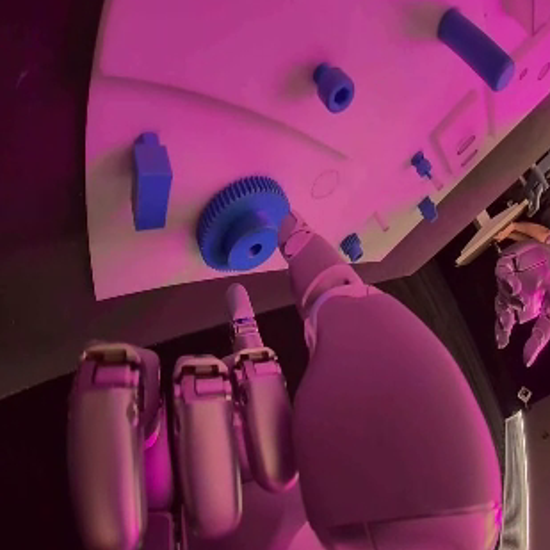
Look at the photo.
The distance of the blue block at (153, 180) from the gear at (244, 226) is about 6.2 cm.
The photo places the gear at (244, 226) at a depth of 13.4 cm.
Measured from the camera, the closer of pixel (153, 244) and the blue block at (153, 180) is the blue block at (153, 180).
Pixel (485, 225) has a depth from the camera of 113.6 cm.
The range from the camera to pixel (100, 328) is 15.7 cm.
